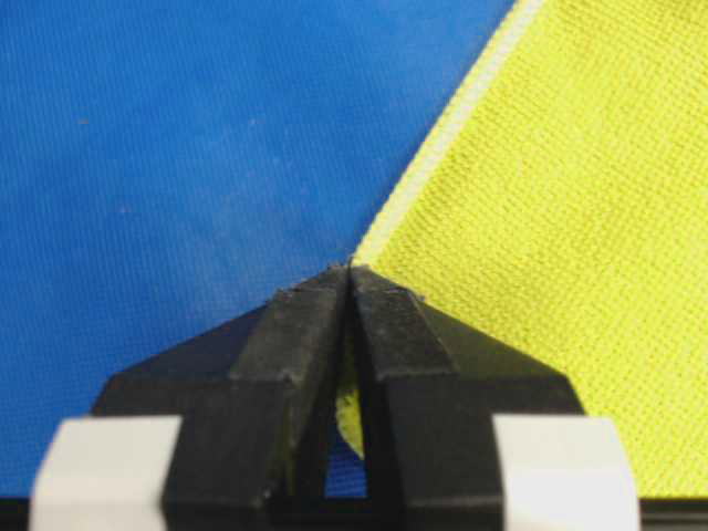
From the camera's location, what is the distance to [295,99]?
171 millimetres

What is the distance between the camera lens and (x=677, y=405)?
0.161m

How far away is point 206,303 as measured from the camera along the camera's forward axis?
0.163 m

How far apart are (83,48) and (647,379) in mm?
160

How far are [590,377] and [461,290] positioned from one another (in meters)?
0.036

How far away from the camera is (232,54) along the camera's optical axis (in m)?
0.174

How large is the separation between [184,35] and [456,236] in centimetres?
8.4

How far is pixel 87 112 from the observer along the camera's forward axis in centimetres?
17.5

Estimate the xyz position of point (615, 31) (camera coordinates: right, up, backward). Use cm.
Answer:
(6.9, 5.8, -17.6)

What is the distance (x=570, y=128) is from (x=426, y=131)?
35 millimetres

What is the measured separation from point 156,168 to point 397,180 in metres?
0.059

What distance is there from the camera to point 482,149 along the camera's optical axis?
175 mm

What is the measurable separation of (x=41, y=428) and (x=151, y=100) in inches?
3.24

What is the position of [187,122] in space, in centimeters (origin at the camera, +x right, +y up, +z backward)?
(-3.8, 3.4, -17.2)

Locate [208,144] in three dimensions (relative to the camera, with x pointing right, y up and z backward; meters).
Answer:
(-0.032, 0.028, -0.170)

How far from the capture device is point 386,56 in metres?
0.171

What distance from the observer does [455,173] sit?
0.175 m

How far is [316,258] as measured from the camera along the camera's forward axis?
6.50 inches
